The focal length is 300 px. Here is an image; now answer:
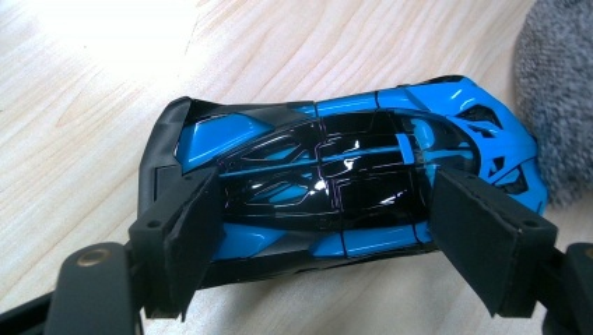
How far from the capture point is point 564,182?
0.373ft

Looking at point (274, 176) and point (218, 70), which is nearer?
point (274, 176)

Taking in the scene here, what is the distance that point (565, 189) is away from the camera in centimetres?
11.5

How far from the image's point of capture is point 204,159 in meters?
0.110

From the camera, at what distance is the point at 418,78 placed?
0.505ft

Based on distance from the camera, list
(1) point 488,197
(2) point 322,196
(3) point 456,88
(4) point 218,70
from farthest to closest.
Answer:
(4) point 218,70, (3) point 456,88, (2) point 322,196, (1) point 488,197

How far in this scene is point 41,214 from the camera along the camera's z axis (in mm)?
131

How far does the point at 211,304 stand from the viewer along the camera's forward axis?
0.116 meters

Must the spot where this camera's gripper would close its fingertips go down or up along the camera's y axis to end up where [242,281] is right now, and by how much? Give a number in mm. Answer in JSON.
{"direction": "down", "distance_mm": 30}

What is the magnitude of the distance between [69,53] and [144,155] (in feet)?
0.363

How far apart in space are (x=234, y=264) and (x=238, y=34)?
13.0 cm

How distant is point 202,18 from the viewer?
173mm

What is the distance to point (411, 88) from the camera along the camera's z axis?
4.83 inches

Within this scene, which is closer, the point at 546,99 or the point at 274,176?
the point at 274,176

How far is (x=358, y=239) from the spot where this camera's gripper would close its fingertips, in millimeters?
23

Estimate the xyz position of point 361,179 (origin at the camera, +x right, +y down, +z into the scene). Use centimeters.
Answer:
(2.2, 0.4, 9.9)

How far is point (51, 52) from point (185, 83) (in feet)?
0.267

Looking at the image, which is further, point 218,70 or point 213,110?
point 218,70

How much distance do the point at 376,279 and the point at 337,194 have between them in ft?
0.144

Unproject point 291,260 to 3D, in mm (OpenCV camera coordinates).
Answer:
(-1, 30, 98)

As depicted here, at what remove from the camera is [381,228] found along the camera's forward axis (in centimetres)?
10.1

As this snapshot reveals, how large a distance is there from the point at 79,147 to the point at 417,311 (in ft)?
0.542

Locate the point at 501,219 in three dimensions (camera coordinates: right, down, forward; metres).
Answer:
(0.043, 0.011, 0.063)

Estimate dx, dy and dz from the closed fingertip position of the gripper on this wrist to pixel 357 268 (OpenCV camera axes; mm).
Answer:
(14, 34, 7)

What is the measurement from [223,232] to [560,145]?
12.9cm

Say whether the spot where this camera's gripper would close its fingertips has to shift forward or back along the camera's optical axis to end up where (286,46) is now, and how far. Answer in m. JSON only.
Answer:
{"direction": "forward", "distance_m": 0.051}

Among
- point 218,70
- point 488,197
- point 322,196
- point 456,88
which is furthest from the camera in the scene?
point 218,70
